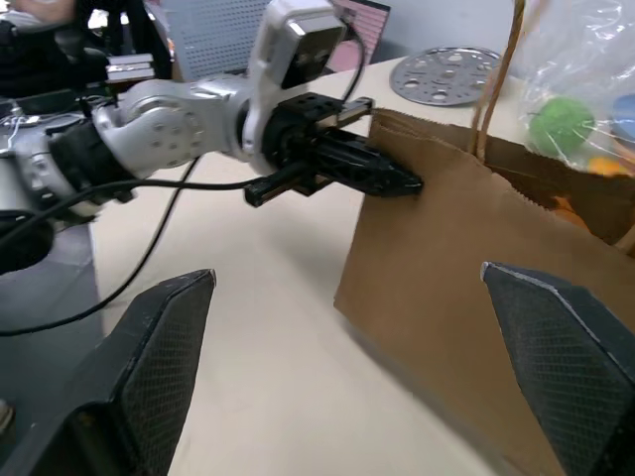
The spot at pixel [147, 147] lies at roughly 27.4 cm from the camera.
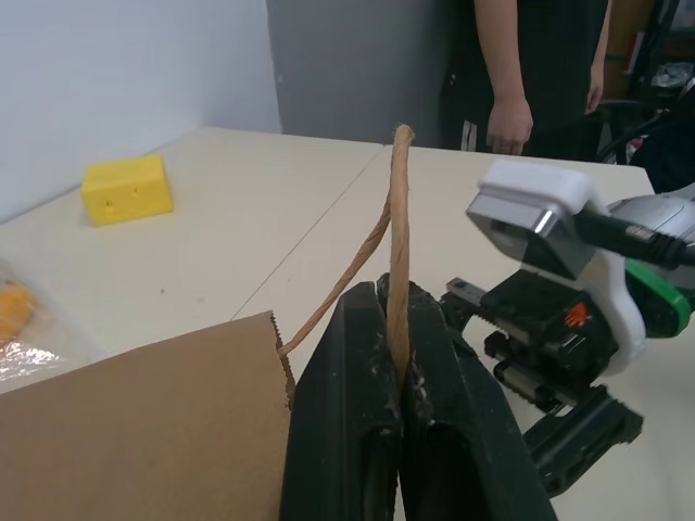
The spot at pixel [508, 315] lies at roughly 18.8 cm from the camera.
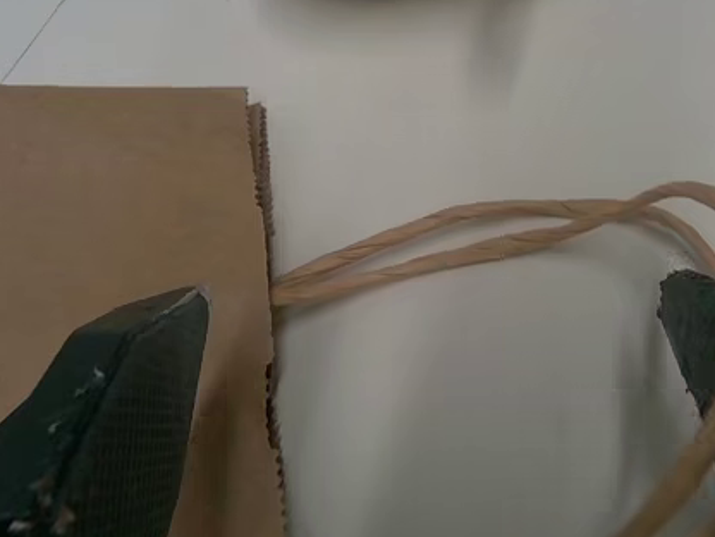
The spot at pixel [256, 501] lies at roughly 11.2 cm from the camera.
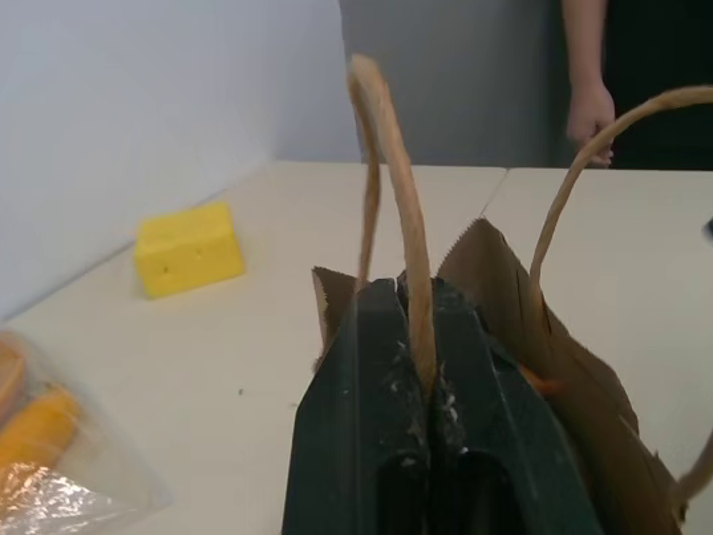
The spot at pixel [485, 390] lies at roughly 6.2 cm from the camera.
